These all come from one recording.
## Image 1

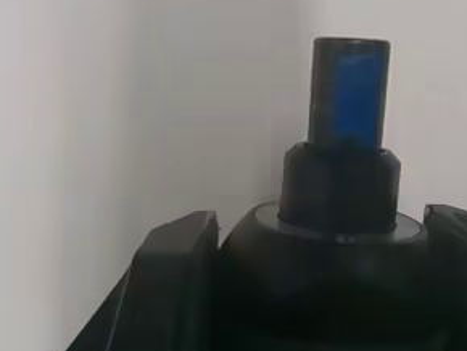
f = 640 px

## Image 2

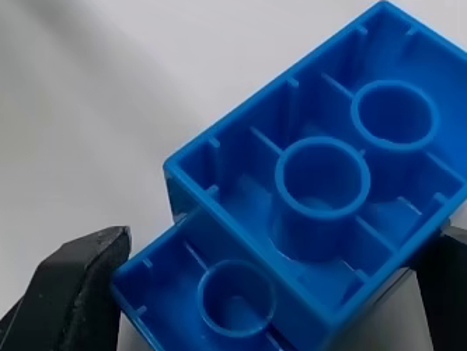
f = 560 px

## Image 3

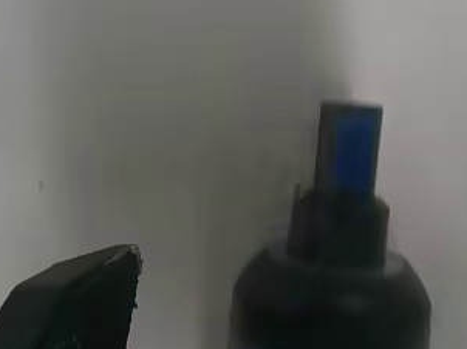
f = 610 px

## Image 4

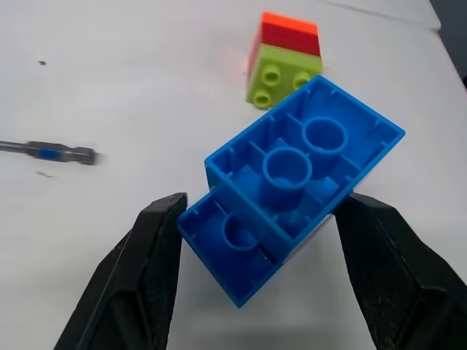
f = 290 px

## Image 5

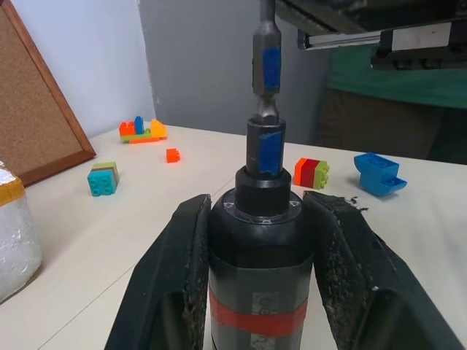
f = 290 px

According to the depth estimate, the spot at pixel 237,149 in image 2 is 90 mm from the camera.
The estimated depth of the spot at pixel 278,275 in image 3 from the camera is 92 mm.
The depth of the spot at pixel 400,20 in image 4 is 266 mm.
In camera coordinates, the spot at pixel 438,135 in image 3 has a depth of 103 mm.
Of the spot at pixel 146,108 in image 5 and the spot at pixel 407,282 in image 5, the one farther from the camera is the spot at pixel 146,108 in image 5.
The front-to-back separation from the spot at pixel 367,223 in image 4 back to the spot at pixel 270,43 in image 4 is 69 mm.
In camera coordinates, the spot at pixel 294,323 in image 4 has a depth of 93 mm.
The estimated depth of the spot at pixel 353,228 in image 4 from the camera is 88 mm.
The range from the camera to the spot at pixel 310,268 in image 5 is 87 mm.
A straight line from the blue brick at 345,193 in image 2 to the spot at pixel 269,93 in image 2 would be 20 mm long.
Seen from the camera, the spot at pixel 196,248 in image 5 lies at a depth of 69 mm.
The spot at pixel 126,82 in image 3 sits 108 mm from the camera.
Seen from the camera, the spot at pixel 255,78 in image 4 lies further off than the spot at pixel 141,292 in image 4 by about 89 mm.
